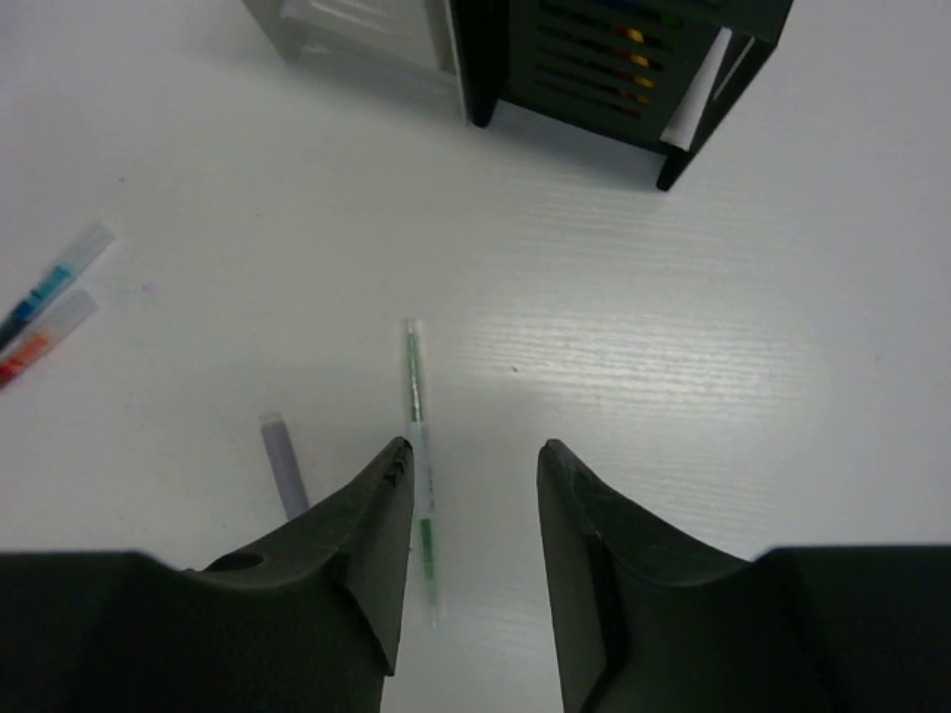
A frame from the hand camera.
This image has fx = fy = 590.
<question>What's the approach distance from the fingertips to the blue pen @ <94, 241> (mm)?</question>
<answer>Around 175 millimetres.</answer>
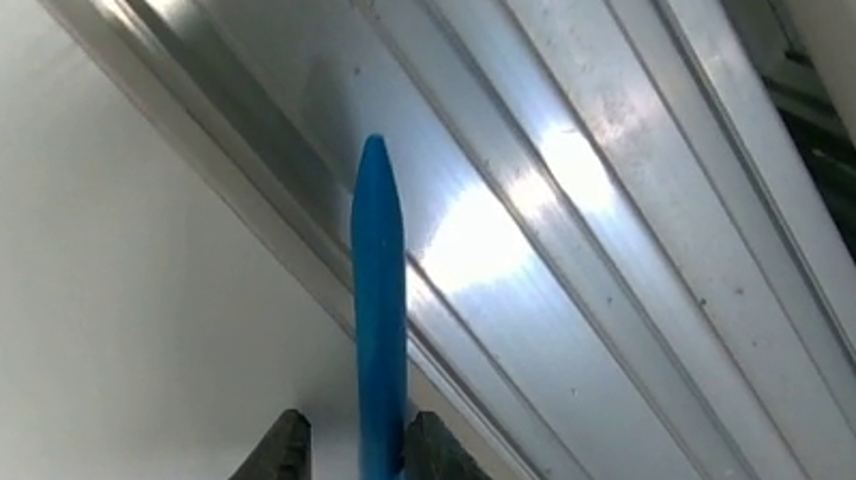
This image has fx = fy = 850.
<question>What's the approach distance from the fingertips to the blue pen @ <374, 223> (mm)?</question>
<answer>Around 18 millimetres.</answer>
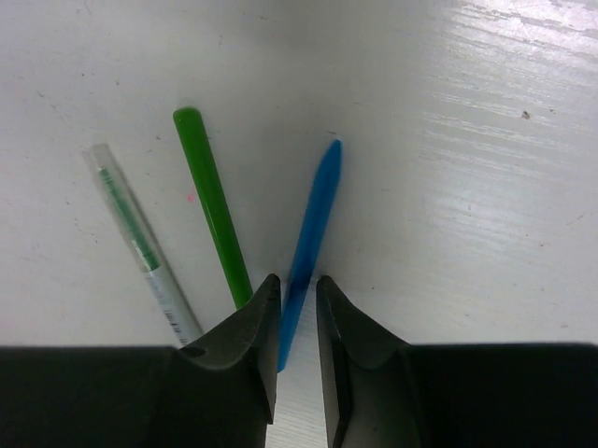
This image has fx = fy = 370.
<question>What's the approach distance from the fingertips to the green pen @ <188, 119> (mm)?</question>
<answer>Around 25 millimetres.</answer>
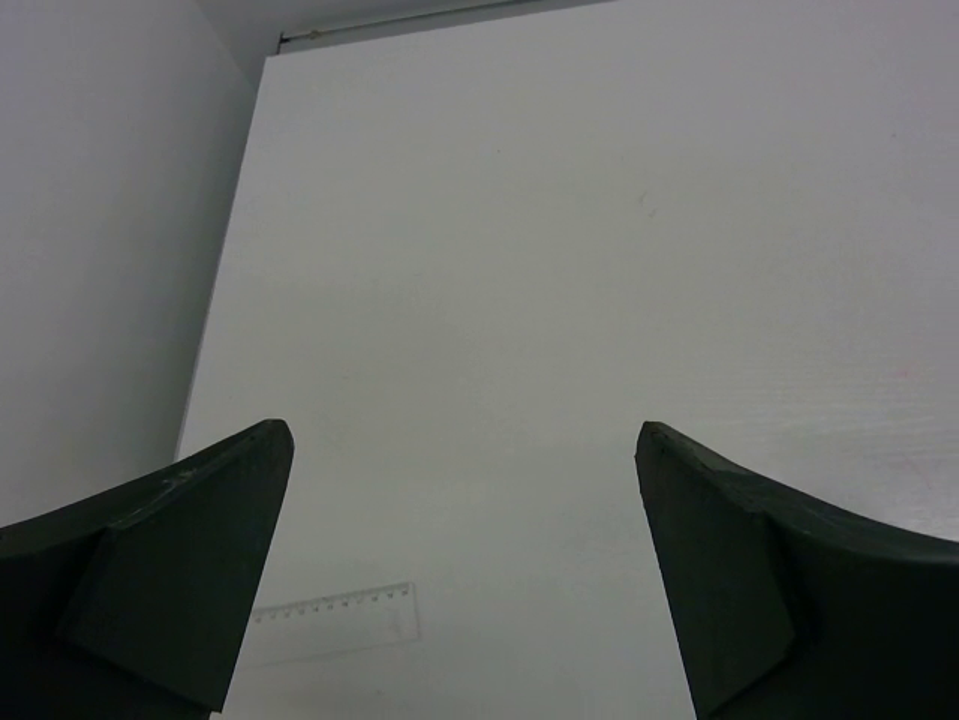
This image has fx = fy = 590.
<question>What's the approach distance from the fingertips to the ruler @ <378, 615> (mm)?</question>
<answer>Around 27 millimetres.</answer>
